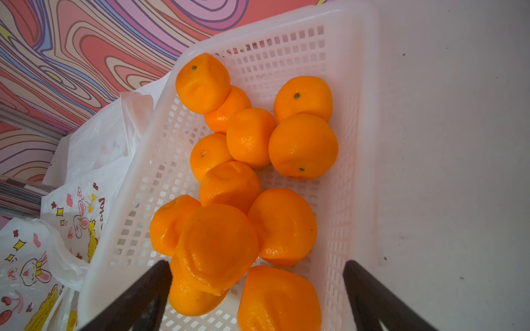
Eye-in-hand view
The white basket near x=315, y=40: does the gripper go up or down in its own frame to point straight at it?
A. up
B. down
A. up
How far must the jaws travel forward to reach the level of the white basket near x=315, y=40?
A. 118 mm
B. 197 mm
B. 197 mm
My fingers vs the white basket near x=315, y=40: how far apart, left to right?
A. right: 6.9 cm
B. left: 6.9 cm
A. right: 6.9 cm
